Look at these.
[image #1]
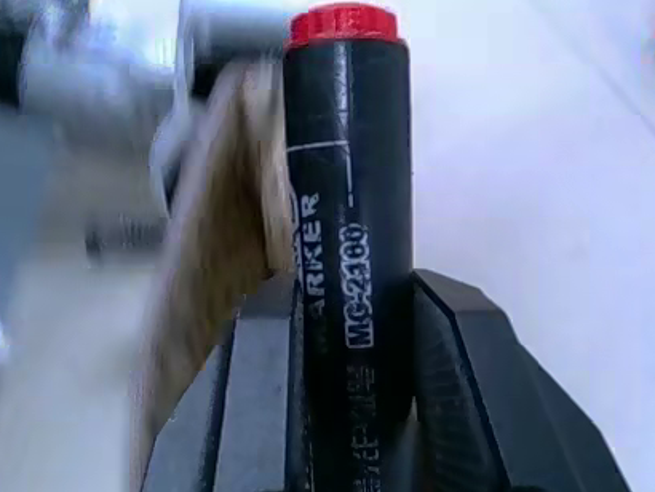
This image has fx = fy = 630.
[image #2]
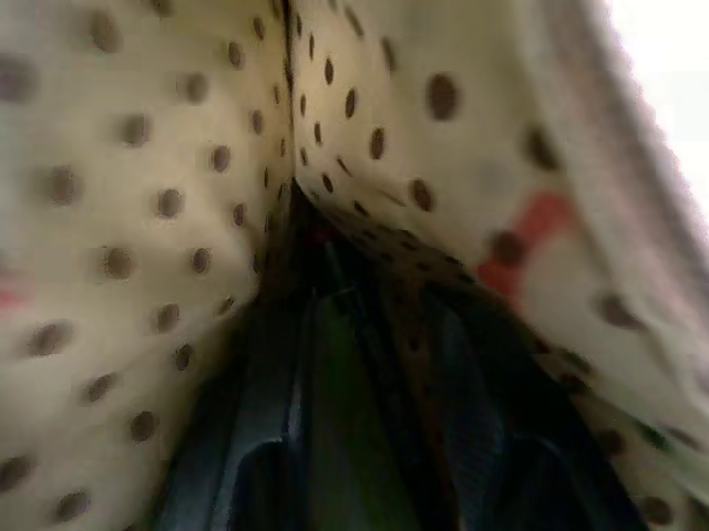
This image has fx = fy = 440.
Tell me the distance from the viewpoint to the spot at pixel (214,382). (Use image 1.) 0.070 metres.
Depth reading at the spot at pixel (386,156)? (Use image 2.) 0.065 metres.
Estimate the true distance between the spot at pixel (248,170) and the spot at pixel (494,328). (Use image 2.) 0.049 metres.
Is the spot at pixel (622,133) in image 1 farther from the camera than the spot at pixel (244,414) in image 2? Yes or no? Yes.
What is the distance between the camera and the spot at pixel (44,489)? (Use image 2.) 0.054 metres.
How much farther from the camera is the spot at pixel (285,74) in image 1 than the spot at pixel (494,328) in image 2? 0.021 metres.
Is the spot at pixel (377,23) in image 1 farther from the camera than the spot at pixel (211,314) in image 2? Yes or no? Yes.
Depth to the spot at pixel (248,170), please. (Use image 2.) 0.072 metres.
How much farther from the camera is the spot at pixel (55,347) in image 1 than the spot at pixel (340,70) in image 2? 0.175 metres.
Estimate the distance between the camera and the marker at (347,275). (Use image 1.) 0.091 metres.
